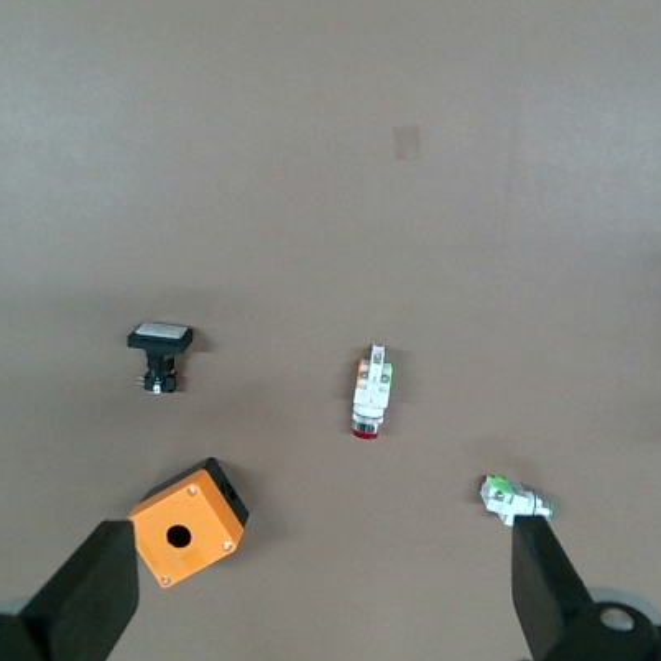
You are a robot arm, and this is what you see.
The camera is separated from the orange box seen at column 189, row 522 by fifty-four centimetres.
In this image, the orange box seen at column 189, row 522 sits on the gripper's left.
